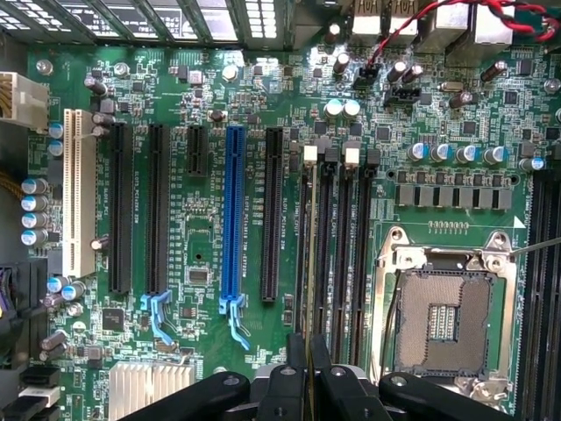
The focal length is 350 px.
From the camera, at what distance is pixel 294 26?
164 mm

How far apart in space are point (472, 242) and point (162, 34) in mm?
197

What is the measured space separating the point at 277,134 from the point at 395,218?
0.257 ft

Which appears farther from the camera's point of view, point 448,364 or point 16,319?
point 448,364

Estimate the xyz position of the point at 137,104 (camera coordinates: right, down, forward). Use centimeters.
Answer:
(-7.8, -6.0, 18.7)

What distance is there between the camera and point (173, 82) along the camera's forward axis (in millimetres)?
186

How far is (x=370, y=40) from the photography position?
0.575ft

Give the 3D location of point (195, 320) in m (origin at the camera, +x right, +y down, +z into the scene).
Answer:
(-0.047, 0.059, 0.192)

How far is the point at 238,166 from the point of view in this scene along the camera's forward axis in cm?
18.0

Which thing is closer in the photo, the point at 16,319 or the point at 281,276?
the point at 16,319

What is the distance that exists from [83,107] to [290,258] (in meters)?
0.140

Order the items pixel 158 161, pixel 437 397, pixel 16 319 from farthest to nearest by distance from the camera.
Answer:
pixel 158 161
pixel 16 319
pixel 437 397

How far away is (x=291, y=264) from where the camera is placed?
0.190 m

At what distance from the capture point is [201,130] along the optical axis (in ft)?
0.584

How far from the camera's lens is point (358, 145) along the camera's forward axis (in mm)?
183

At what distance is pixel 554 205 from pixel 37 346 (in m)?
0.291

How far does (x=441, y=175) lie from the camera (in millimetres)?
186

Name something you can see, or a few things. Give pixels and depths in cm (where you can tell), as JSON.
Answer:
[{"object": "ram", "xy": [306, 289]}, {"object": "finned heatsink", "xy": [144, 386], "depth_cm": 18.7}, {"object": "bare cpu socket", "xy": [451, 316], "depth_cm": 18.8}]
